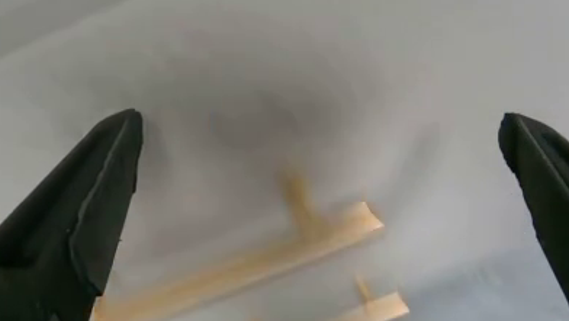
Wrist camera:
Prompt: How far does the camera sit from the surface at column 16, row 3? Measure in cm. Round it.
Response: 11 cm.

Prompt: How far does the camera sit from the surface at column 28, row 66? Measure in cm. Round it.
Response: 12 cm.

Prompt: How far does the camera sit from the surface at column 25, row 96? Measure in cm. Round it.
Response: 13 cm.

